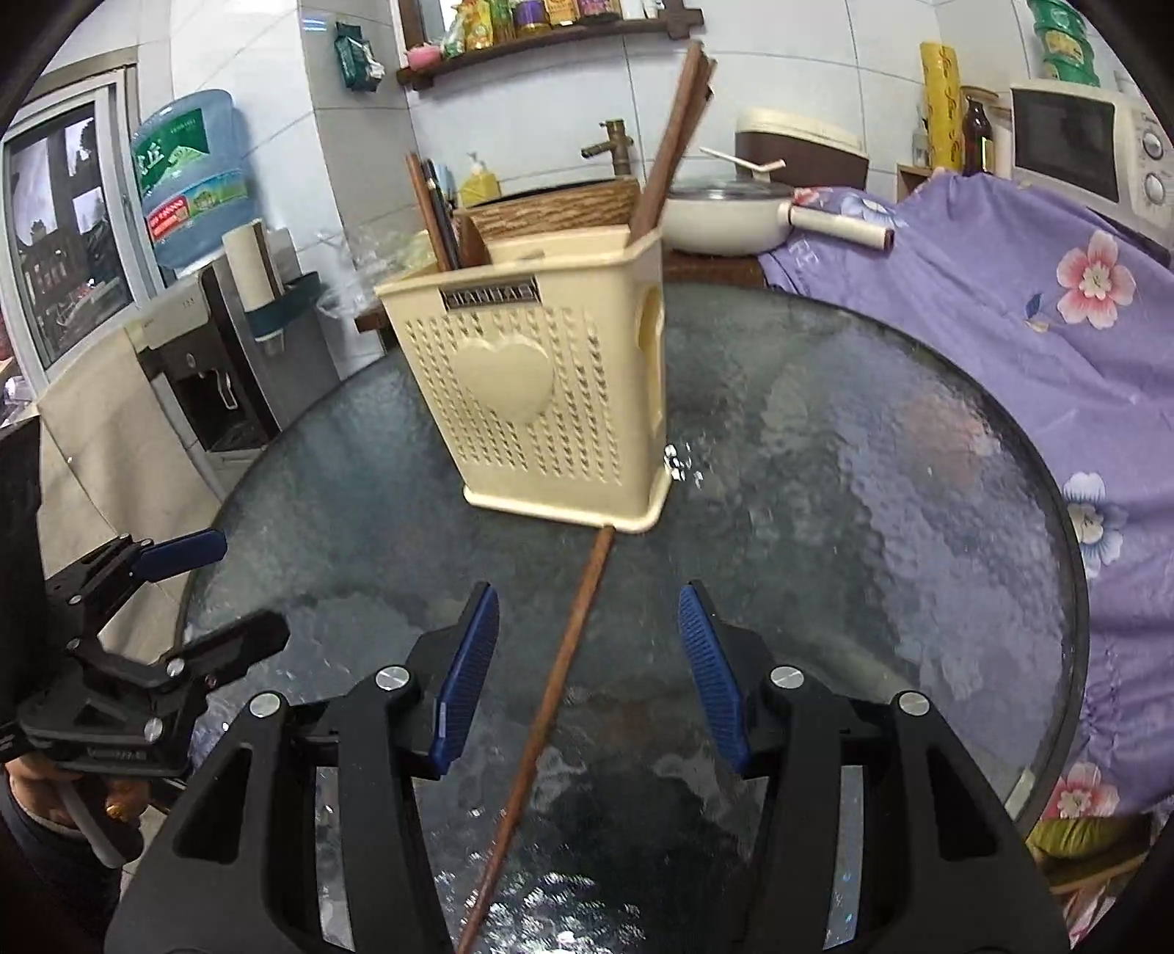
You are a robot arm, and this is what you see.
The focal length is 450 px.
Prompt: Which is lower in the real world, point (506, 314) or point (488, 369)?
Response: Point (488, 369).

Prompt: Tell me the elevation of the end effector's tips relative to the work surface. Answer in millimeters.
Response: Approximately 87 mm.

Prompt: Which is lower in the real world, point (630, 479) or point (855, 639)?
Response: Point (855, 639).

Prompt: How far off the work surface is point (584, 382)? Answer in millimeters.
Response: Approximately 99 mm.

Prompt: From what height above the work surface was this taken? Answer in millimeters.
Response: Approximately 196 mm.

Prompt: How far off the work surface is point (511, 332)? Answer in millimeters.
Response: Approximately 126 mm.

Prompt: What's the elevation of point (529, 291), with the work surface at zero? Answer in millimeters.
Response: Approximately 146 mm.

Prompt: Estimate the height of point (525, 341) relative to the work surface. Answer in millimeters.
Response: Approximately 122 mm.

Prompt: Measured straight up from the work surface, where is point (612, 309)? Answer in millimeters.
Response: Approximately 136 mm.

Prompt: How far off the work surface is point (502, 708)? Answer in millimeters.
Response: Approximately 0 mm.

